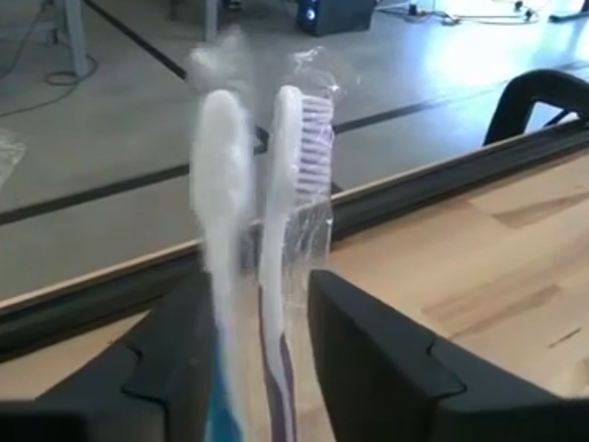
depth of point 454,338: 12 inches.
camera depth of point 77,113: 94 inches.
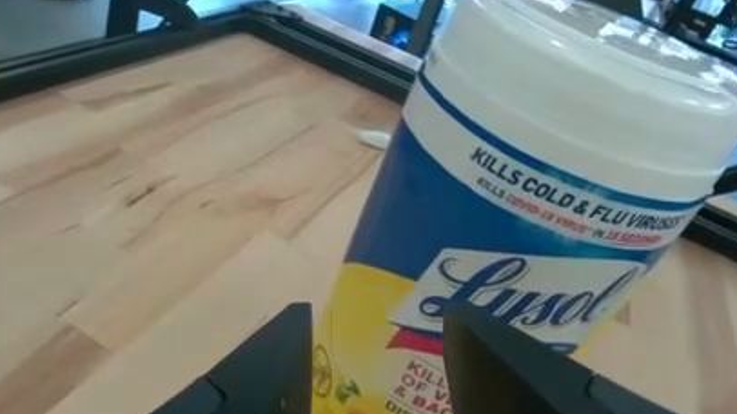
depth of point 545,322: 8 inches.
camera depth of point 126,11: 24 inches.
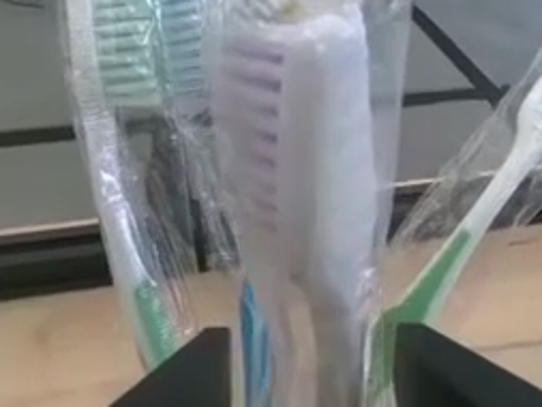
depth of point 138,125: 5 inches.
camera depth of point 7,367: 10 inches.
